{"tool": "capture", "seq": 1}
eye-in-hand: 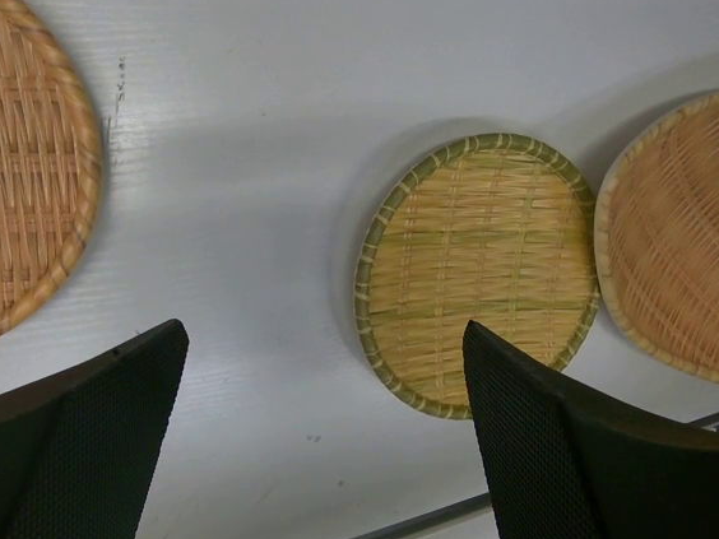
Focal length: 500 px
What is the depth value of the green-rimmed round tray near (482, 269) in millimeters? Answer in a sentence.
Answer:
The depth is 317 millimetres.
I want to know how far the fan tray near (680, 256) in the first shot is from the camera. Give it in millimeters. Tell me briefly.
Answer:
Depth: 374 millimetres.
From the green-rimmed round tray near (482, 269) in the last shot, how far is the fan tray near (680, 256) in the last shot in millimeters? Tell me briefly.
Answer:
Roughly 169 millimetres.
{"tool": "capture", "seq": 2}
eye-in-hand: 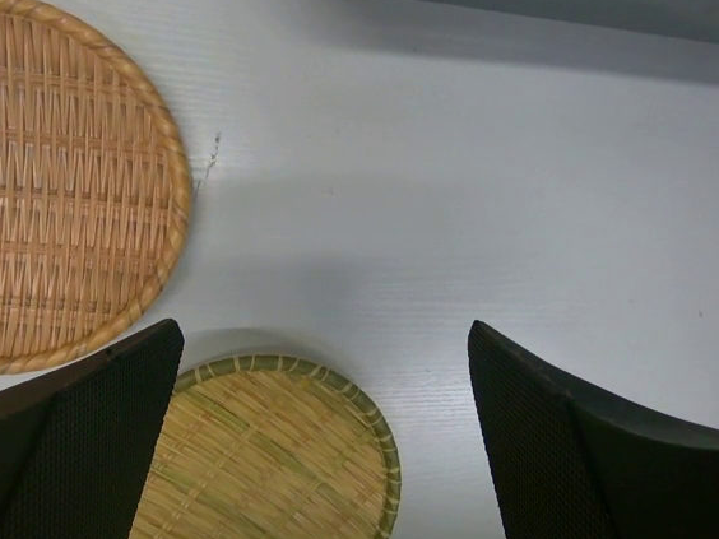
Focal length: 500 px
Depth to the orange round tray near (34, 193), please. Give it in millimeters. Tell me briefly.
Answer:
Around 239 millimetres.
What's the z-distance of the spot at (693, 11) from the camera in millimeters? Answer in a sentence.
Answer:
I'd estimate 346 millimetres.
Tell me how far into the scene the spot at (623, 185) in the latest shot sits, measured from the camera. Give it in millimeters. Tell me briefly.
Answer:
352 millimetres or so.
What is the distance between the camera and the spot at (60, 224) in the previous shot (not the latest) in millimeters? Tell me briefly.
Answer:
Maybe 221 millimetres.
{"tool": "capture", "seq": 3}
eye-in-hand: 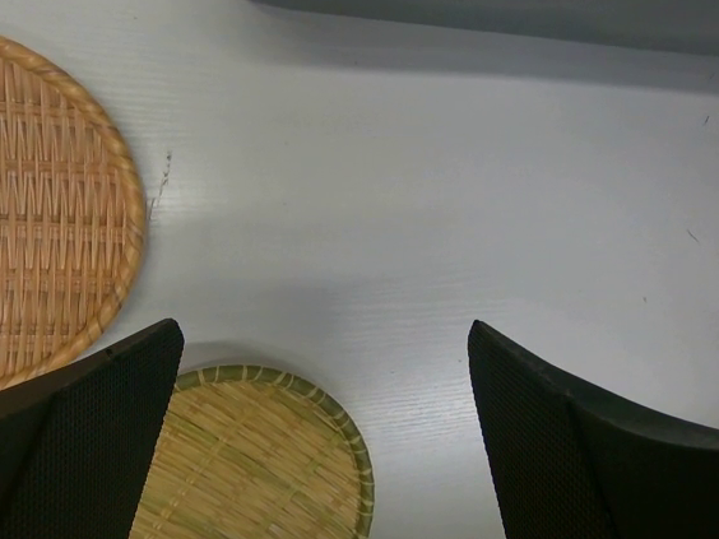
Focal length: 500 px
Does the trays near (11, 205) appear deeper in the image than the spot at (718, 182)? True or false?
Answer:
False
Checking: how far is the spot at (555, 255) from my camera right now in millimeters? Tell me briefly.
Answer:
About 374 millimetres from the camera.
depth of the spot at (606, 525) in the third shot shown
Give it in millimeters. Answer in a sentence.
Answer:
The depth is 71 millimetres.
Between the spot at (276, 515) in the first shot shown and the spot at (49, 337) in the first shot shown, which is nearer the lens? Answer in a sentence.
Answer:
The spot at (49, 337) in the first shot shown is closer.
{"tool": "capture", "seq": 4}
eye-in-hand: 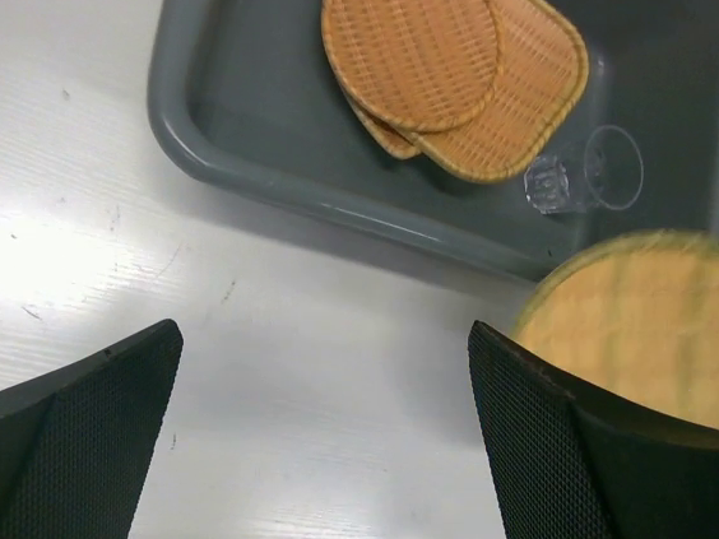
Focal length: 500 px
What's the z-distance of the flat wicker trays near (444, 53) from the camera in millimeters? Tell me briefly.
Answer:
469 millimetres or so.
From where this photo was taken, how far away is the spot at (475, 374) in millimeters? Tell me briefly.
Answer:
Around 139 millimetres.
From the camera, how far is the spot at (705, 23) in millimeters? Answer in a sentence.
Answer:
I'd say 528 millimetres.
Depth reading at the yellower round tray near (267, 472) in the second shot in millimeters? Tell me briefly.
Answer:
294 millimetres.
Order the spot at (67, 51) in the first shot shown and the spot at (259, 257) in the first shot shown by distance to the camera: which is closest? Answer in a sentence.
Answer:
The spot at (67, 51) in the first shot shown is closer.
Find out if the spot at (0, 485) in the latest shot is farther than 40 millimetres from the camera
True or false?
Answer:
True
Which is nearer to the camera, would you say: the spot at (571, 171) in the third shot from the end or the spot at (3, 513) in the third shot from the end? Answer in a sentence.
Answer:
The closer one is the spot at (3, 513) in the third shot from the end.
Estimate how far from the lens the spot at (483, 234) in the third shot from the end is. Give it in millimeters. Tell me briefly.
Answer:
Approximately 325 millimetres.
